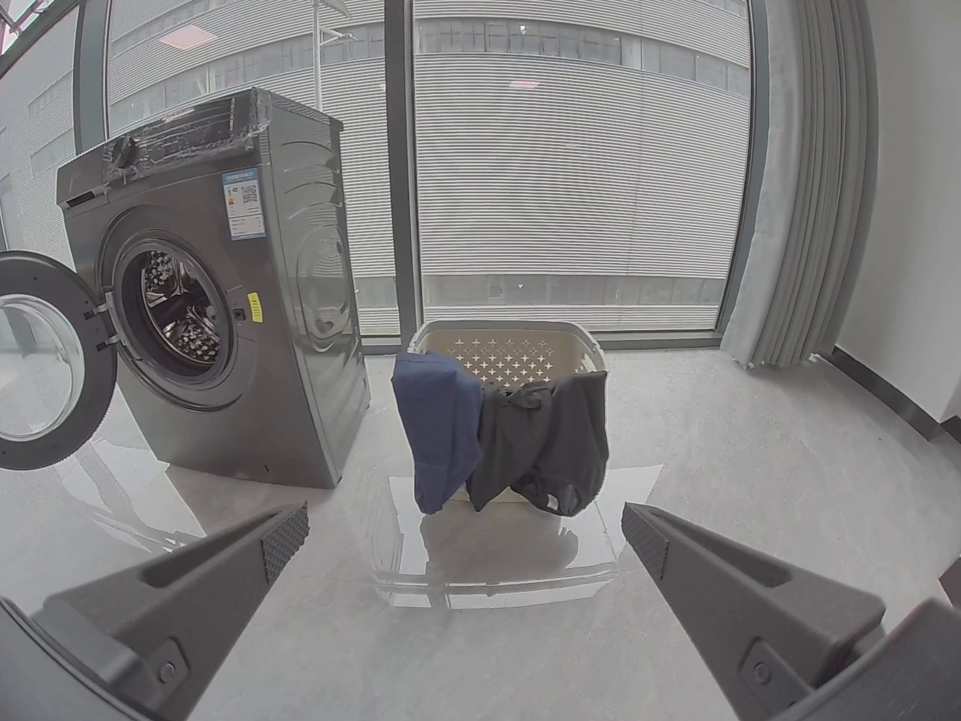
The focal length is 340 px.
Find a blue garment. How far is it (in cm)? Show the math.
Position in the image: (436, 394)
Edges: (406, 435), (479, 420)
Size in pixels = √((479 − 406)² + (435 − 420)²) = 75 px
Actual size ≈ 12.7 cm
Distance = focal length × actual size / size in pixels = 340 × 12.7 / 75 = 57.6 cm
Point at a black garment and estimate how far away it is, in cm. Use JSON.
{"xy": [544, 432], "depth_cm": 55.9}
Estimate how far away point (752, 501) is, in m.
0.633
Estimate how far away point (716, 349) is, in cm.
136.4
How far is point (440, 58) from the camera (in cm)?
98.8
